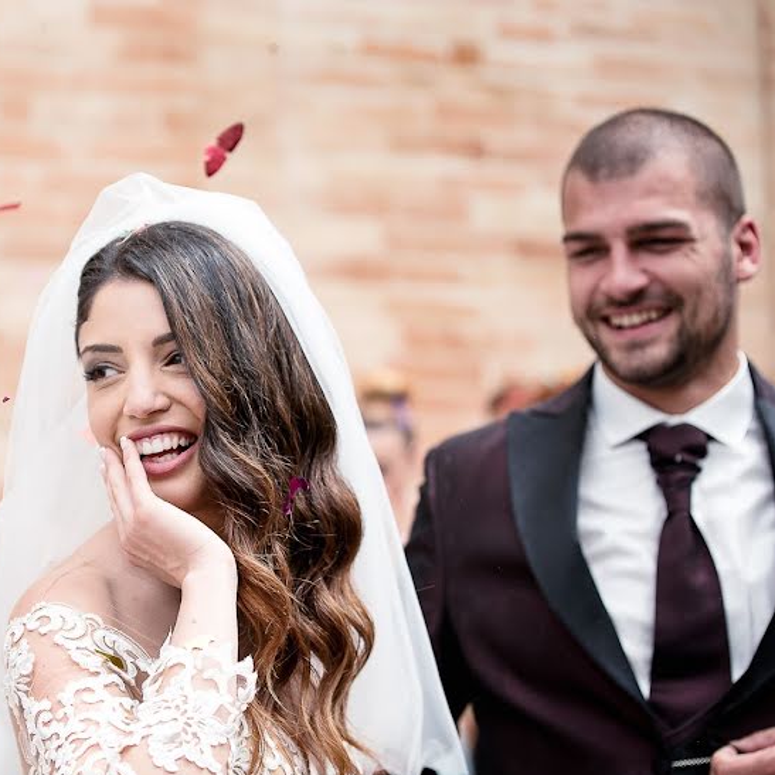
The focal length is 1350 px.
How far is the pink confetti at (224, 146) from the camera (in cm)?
236.6
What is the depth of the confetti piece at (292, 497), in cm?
206.1
